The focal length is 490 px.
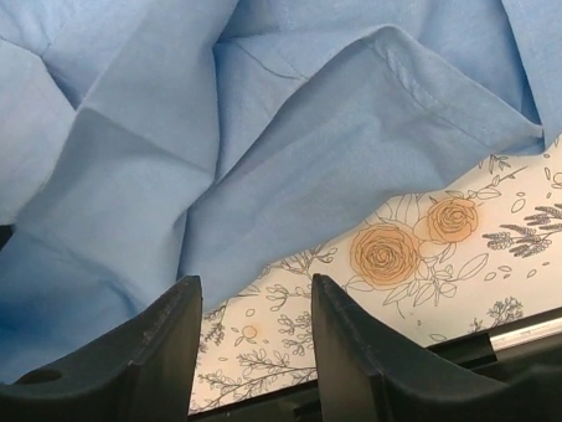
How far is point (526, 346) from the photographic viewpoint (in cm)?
28.4

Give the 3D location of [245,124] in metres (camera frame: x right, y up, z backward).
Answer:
(-0.017, 0.041, -0.236)

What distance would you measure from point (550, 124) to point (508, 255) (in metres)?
0.078

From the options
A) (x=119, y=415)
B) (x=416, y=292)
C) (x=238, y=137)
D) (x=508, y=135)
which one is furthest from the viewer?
(x=416, y=292)

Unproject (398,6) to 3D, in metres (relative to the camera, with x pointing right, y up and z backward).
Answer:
(0.053, 0.092, -0.223)

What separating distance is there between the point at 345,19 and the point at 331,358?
0.172 m

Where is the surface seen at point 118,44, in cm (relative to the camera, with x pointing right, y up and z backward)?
(-8.1, 8.4, -24.2)

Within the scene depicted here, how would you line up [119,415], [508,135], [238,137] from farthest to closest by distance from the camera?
1. [238,137]
2. [508,135]
3. [119,415]

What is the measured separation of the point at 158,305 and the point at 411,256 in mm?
193

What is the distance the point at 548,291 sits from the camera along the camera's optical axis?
27.4 centimetres

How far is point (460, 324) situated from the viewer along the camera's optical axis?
0.938ft

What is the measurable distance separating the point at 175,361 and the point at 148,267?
154 millimetres

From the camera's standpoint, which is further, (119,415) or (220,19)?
(220,19)

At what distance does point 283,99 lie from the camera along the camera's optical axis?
0.720 ft

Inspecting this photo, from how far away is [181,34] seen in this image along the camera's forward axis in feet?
0.700

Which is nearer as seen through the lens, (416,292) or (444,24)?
(444,24)

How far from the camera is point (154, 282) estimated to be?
253 mm

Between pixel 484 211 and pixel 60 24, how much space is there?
0.245m

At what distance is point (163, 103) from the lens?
22.0cm

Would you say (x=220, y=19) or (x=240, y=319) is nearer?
(x=220, y=19)

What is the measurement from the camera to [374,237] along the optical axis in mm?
277

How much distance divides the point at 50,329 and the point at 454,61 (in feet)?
0.851

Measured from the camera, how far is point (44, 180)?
0.226 meters
